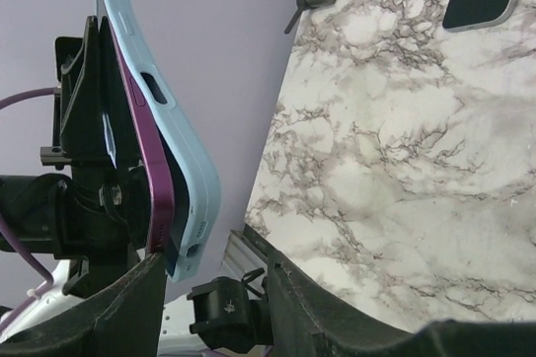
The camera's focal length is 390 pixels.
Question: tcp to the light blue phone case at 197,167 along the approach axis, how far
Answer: 0.4 inches

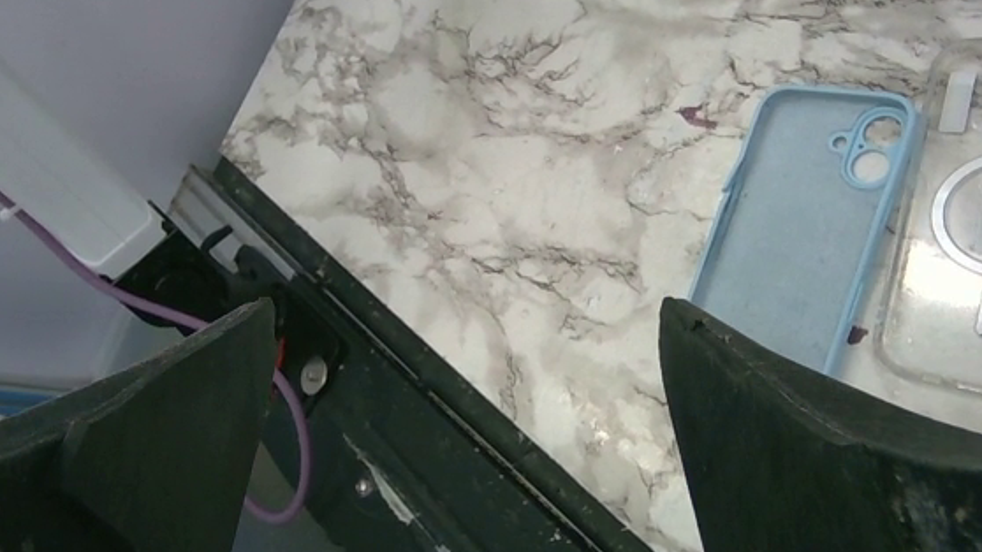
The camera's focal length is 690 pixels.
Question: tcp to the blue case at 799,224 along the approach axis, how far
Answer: 5.3 inches

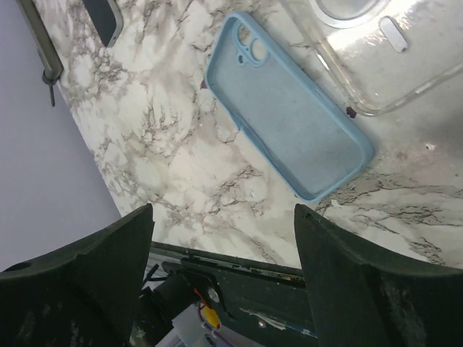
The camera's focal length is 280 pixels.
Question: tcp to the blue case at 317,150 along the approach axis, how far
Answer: 2.9 inches

